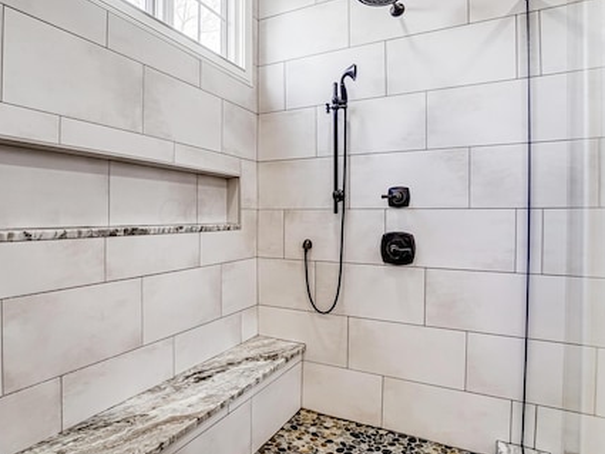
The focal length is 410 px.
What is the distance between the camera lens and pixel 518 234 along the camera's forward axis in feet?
6.69

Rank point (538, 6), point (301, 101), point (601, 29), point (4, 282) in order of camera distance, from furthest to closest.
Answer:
point (301, 101), point (538, 6), point (601, 29), point (4, 282)

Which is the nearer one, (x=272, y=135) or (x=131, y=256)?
(x=131, y=256)

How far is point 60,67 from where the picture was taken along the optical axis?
133 cm

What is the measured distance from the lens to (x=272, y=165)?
2.52 m

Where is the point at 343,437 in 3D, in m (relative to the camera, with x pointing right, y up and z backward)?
(0.19, -1.07, -2.20)

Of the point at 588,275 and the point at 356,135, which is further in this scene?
the point at 356,135

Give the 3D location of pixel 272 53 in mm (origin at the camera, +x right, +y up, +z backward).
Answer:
(-196, 1081, -2502)

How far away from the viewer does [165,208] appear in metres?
1.91

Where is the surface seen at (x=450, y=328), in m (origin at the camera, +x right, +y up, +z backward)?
(0.71, -0.49, -2.16)

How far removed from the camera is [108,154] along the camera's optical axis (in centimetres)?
152

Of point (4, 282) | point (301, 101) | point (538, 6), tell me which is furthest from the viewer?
point (301, 101)

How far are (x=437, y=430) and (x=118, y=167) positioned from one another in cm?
199

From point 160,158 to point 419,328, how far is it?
5.05 ft

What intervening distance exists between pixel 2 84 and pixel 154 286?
994 millimetres

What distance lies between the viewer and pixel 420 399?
223 centimetres

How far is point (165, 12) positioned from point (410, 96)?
130 centimetres

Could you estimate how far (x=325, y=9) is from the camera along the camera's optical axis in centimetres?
235

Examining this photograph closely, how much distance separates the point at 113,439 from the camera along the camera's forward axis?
1374 millimetres

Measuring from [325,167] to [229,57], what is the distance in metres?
0.91

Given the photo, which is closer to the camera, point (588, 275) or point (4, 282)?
point (4, 282)

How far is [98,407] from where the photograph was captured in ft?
5.02

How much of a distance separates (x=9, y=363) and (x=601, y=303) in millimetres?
2087
